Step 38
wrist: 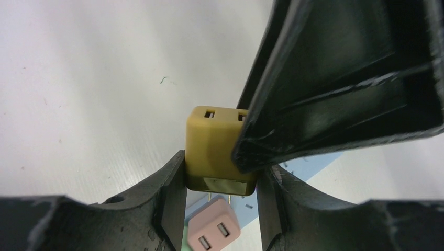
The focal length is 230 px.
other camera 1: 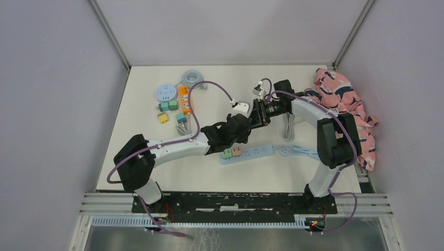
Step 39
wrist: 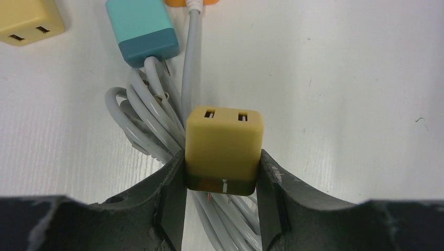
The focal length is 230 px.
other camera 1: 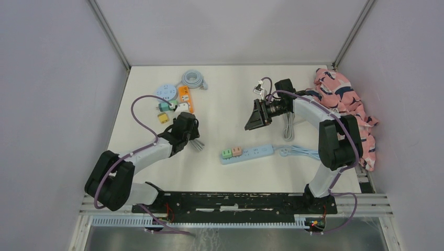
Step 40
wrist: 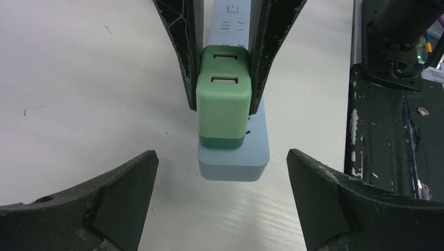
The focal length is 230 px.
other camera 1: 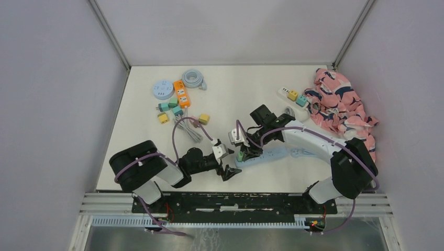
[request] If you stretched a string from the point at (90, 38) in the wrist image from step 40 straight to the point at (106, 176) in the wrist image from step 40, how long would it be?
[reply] About 0.245 metres.
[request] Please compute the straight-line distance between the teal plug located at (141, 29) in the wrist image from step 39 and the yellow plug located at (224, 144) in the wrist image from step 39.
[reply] About 0.107 metres.
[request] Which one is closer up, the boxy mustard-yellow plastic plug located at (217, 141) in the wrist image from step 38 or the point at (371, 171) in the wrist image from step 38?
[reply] The boxy mustard-yellow plastic plug located at (217, 141) in the wrist image from step 38.
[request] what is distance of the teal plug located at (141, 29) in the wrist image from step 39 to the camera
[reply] About 0.159 metres.
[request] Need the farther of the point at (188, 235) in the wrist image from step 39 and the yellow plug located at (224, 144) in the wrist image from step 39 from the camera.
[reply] The point at (188, 235) in the wrist image from step 39.
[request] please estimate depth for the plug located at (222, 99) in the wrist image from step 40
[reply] About 0.101 metres.
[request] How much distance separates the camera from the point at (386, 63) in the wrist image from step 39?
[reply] About 0.218 metres.
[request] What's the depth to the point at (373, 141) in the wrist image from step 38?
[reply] About 0.080 metres.
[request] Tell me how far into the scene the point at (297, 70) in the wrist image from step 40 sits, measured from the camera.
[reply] About 0.278 metres.
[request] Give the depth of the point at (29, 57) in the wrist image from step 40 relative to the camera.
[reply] About 0.249 metres.
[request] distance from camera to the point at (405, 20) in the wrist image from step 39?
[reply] About 0.221 metres.
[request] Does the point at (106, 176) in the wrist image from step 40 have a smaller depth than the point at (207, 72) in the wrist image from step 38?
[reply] Yes.
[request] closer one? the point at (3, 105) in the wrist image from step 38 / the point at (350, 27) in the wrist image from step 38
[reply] The point at (350, 27) in the wrist image from step 38.
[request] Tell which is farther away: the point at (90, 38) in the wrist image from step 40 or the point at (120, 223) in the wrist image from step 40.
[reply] The point at (90, 38) in the wrist image from step 40.
